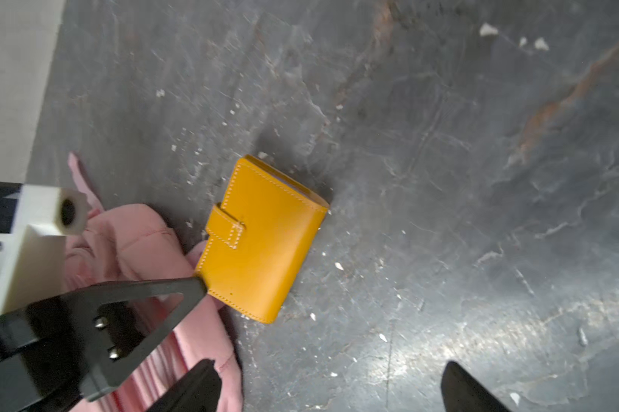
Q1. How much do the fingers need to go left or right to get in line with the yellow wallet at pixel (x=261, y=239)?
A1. Left 4.8cm

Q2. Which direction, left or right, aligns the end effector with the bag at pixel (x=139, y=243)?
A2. Left

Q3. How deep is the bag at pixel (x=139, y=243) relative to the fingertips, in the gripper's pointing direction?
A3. About 15.4cm

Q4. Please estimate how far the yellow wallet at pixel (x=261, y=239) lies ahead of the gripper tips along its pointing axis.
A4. About 10.0cm

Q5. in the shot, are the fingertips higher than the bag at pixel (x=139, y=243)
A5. No

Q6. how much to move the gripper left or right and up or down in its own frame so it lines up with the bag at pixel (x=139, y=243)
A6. Left 18.2cm and down 3.7cm

